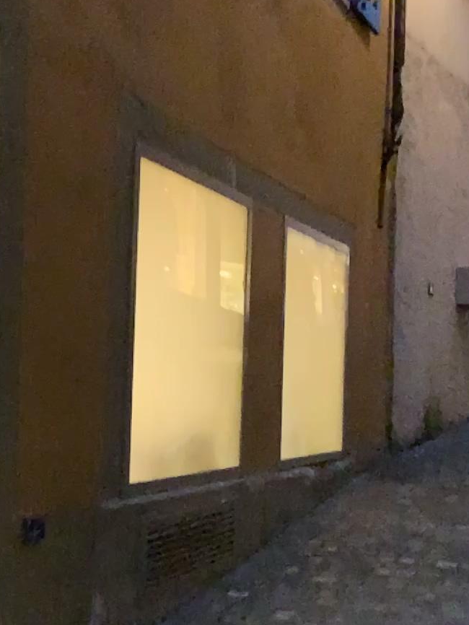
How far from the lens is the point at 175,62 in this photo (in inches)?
171

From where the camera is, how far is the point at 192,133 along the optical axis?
14.8 ft

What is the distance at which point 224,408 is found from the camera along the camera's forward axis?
16.3 feet

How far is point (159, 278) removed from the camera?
4.23 m

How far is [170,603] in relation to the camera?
168 inches

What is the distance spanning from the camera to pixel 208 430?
15.6 ft

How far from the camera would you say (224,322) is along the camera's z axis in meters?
4.91

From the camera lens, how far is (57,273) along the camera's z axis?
3.47 meters

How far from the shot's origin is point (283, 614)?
161 inches
